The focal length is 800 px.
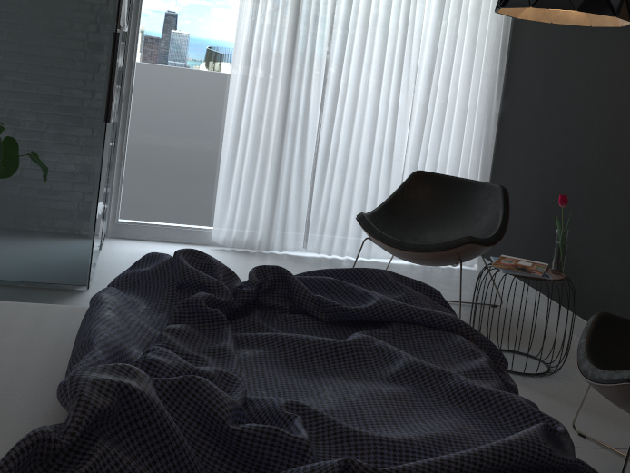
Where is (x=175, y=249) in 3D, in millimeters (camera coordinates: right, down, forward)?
(-871, 75, 5077)

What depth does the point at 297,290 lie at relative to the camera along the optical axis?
214 cm

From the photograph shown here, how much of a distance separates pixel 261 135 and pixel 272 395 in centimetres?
357

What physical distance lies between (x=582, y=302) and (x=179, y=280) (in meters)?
2.80

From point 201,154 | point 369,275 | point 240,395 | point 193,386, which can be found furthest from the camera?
point 201,154

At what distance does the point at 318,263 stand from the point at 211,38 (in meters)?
1.60

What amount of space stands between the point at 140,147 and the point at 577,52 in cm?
274

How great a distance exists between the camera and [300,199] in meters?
5.26

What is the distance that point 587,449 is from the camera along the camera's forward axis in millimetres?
2914

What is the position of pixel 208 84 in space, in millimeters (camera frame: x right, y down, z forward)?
(-692, -979, 5124)

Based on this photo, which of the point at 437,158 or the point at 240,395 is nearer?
the point at 240,395

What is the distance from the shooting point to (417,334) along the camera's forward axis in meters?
2.01

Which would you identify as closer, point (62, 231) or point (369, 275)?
point (369, 275)

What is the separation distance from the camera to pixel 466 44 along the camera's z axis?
5294 millimetres

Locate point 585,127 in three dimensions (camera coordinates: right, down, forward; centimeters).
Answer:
(147, -59, 432)

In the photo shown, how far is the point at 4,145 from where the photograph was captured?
3488 mm

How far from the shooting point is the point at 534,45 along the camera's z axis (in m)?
4.95

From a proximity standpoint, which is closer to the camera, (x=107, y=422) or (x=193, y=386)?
(x=107, y=422)

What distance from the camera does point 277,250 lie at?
17.4ft

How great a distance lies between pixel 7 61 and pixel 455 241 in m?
2.36

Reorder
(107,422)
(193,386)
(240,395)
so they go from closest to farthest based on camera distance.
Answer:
1. (107,422)
2. (193,386)
3. (240,395)

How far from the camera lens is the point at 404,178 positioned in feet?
17.7

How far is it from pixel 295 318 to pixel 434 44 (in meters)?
3.50
